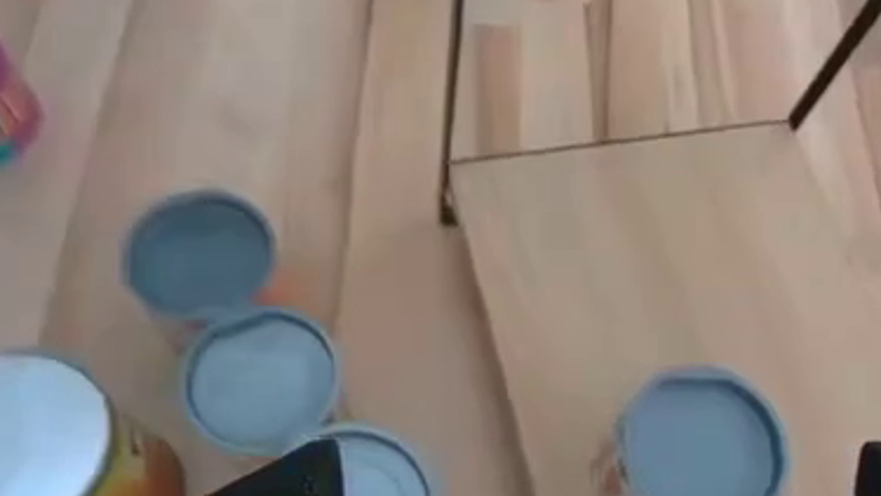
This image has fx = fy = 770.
<question>For someone standing in front of the camera and facing it, is the round grey-topped tin seen at (259, 370) to their left or right?</question>
<answer>right</answer>
<question>If the round grey-topped tin seen at (259, 370) were pushed a little toward the right edge of the frame, would it get farther from the centre?</question>
<answer>no</answer>
